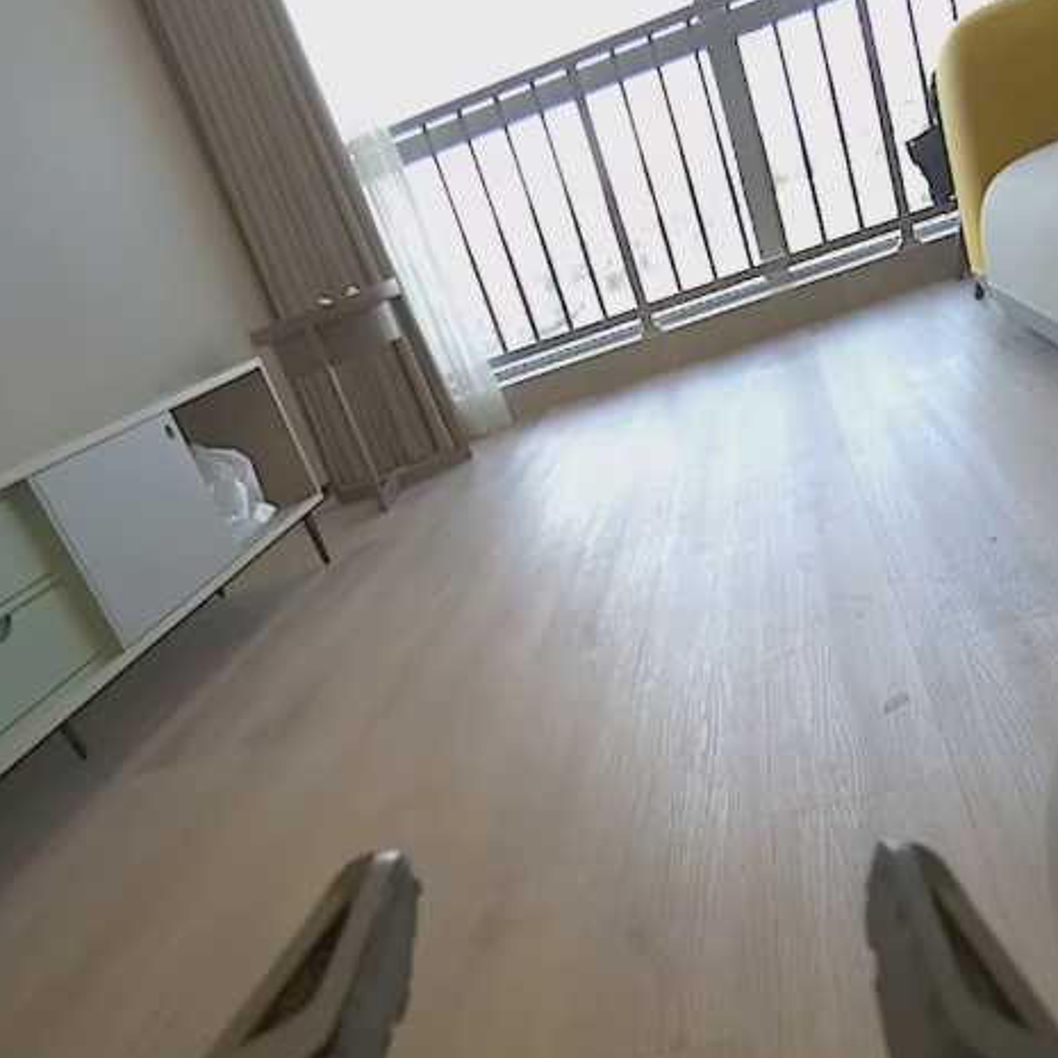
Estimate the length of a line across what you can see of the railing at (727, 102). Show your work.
Actual size ≈ 77.9 cm
Edges: (692, 5), (791, 279)
Apparent size = √((791 - 692)² + (279 - 5)²) = 291 px
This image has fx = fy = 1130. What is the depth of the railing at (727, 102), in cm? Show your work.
Depth = focal length · actual size / apparent size = 1130 · 77.9 / 291 = 302.5 cm
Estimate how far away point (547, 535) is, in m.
2.21
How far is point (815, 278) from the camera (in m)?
3.17
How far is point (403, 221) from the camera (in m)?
3.18
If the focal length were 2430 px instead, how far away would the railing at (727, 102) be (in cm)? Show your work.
Depth = focal length · actual size / apparent size = 2430 · 77.9 / 291 = 650.5 cm
